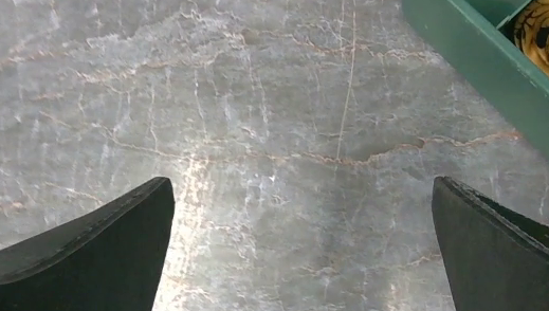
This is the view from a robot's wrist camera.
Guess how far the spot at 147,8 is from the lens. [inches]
I'd say 10.7 in.

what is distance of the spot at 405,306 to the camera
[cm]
I'd estimate 23.6 cm.

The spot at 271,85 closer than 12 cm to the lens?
nope

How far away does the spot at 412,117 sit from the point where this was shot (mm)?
That's 241 mm.

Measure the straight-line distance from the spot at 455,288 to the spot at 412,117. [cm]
I get 13.0 cm.

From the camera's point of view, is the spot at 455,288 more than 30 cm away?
nope

